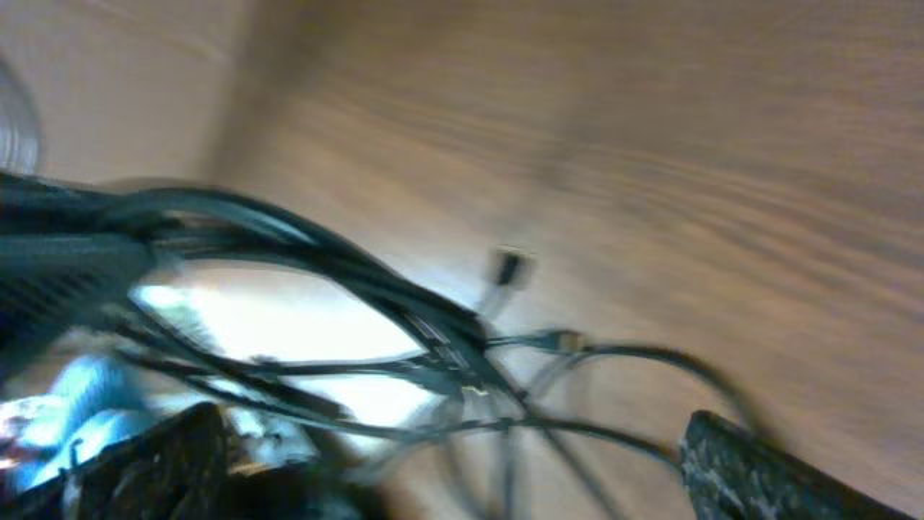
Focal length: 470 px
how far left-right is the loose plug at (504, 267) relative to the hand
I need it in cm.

Roughly 3.4cm to the right.

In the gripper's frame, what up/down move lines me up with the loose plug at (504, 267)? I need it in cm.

Move 8.3cm down.

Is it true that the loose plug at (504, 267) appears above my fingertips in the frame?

Yes.

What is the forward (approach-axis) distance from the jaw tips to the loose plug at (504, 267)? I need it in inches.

About 9.9in along the axis.

